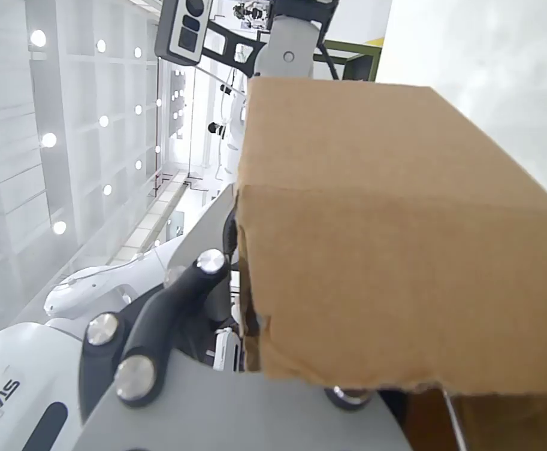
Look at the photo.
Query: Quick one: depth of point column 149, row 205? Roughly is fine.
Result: Around 6.9 metres.
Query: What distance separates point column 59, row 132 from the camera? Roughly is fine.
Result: Around 4.4 metres.
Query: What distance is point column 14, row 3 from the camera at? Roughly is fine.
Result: Around 3.2 metres.
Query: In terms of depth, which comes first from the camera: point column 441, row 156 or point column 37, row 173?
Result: Point column 441, row 156.
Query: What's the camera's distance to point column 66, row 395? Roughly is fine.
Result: Around 0.3 metres.
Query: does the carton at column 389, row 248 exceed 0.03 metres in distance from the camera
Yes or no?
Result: Yes.
